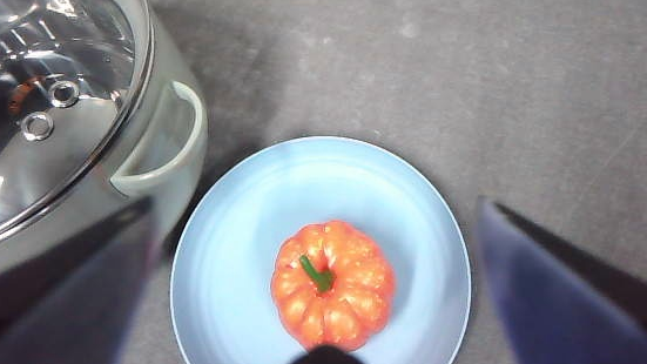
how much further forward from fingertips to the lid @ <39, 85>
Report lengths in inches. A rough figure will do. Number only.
11
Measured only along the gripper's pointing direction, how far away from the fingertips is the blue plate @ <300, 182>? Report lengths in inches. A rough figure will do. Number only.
10
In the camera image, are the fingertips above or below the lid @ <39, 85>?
Below
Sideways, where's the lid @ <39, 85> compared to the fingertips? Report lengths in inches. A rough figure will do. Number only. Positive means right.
-9
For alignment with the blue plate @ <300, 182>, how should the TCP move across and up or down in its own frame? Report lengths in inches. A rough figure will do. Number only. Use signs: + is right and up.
(-1, -5)
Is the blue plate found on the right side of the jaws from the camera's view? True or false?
False
